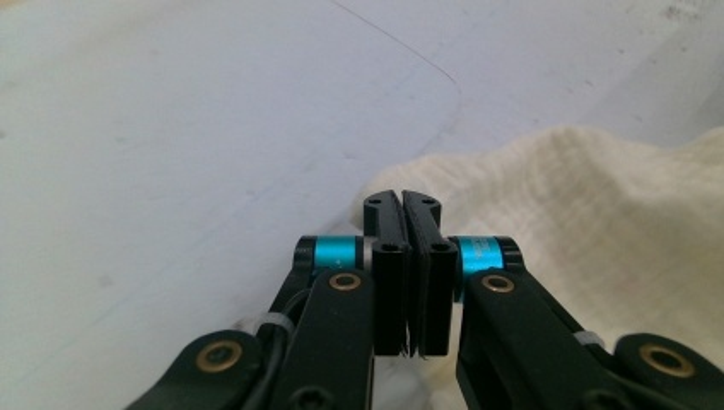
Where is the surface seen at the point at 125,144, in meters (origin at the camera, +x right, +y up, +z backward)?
(-0.112, 0.029, -0.173)

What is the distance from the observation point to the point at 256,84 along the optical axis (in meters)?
0.196

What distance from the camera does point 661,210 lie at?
129 mm

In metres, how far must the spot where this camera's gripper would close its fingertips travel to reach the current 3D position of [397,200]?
0.009

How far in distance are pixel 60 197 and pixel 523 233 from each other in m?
0.197

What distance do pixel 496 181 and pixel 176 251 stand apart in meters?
0.138

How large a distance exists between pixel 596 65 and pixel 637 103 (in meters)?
0.033

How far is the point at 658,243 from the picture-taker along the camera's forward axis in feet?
0.416

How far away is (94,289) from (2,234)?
49mm

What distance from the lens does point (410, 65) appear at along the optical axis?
0.209 meters

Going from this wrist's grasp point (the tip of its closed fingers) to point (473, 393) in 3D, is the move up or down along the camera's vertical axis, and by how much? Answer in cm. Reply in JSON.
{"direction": "down", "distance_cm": 2.9}

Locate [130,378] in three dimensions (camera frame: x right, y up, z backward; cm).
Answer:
(-8.0, -6.0, -12.6)

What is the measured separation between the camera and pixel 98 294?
139 mm

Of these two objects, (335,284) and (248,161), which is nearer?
(335,284)

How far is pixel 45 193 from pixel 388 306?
0.540ft

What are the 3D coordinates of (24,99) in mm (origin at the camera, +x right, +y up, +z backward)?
(-168, 52, -183)

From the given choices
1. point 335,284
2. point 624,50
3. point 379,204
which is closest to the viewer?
point 335,284

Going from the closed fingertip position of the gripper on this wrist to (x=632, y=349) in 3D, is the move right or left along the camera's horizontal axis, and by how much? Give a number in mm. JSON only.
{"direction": "right", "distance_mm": 32}

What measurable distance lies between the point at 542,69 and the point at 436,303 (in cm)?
18.9

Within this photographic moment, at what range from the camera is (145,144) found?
0.174m

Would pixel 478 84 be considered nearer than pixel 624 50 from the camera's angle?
Yes

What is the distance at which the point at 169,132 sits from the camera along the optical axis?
7.01 inches

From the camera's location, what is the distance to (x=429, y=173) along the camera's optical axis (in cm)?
16.7

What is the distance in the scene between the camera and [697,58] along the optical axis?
22.6 centimetres

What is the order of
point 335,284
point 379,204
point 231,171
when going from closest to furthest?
point 335,284
point 379,204
point 231,171

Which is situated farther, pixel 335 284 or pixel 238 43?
pixel 238 43

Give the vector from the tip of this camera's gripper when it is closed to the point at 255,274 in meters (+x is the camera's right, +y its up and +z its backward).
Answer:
(-0.052, -0.020, -0.033)
